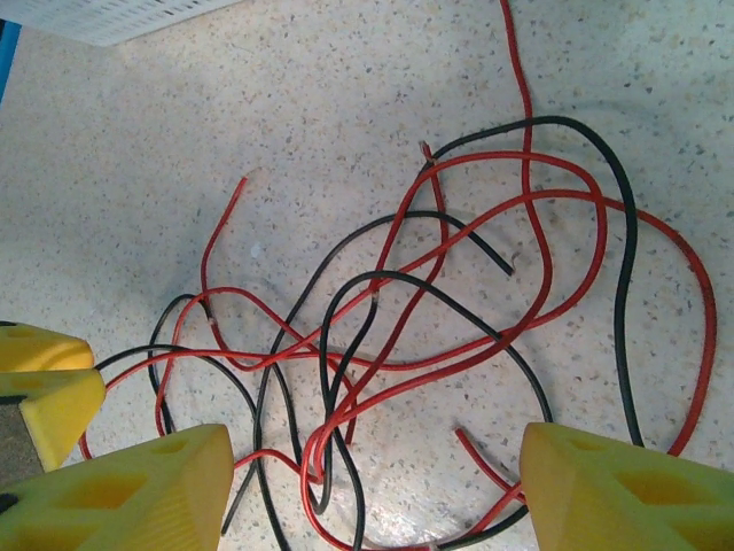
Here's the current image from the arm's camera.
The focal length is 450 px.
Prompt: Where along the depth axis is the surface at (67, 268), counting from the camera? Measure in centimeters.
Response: 38.8

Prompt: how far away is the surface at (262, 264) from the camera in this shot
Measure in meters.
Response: 0.271

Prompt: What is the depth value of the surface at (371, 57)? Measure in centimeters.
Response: 25.1

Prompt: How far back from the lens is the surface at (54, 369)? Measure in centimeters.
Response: 20.6

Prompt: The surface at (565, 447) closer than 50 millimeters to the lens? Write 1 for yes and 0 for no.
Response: 0

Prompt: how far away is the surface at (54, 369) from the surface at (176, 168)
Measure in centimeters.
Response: 17.3

